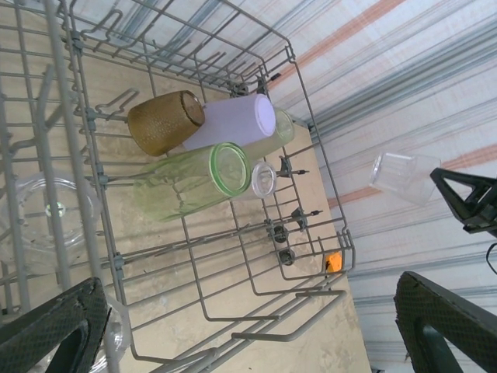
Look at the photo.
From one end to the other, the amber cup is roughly 9.8 cm.
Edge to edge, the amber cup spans 6.8 cm.
